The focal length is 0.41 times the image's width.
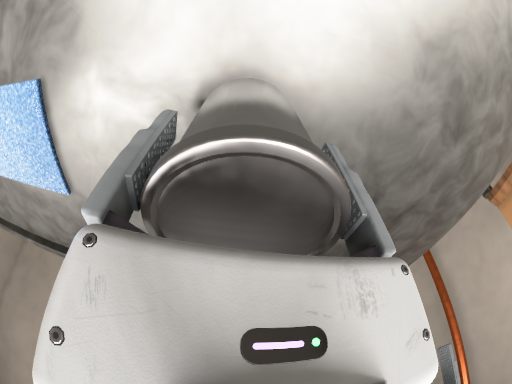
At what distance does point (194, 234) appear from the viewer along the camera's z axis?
8.9 cm

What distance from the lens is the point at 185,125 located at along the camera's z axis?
0.165 meters

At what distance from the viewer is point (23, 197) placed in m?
0.213

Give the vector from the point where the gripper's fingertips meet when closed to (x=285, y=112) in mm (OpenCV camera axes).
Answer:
(18, -2, -45)

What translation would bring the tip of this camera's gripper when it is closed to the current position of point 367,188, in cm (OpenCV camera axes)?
(13.3, 3.3, 8.0)

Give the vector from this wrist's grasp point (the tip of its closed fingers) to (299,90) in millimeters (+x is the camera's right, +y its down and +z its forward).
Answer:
(37, -42, 6)

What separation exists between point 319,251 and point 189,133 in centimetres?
8.3

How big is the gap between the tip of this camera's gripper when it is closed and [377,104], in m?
0.118

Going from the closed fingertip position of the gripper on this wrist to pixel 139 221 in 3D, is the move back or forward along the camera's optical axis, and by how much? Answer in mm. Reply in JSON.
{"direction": "forward", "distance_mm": 110}

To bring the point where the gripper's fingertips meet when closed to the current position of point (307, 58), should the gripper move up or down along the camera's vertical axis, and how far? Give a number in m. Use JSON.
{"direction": "up", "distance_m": 0.061}

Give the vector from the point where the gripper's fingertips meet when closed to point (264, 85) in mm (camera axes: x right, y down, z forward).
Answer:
(9, -34, -14)

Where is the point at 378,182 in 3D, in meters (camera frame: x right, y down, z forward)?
(0.142, -0.011, 0.215)

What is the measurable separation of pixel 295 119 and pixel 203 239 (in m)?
0.073

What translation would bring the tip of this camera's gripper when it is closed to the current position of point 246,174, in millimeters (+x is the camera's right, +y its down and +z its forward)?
(0, 31, -75)

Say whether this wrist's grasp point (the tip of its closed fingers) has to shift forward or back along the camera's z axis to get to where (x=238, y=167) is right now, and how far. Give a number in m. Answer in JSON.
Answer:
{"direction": "back", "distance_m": 0.077}

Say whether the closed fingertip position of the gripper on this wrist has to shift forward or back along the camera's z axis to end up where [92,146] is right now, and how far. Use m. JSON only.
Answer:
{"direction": "forward", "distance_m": 0.028}

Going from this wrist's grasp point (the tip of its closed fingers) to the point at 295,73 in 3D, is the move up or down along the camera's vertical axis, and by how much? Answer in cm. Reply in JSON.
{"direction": "up", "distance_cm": 5.2}

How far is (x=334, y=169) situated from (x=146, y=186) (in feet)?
0.211

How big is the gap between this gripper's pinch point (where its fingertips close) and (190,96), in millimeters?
62

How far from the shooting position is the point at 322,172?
65 millimetres
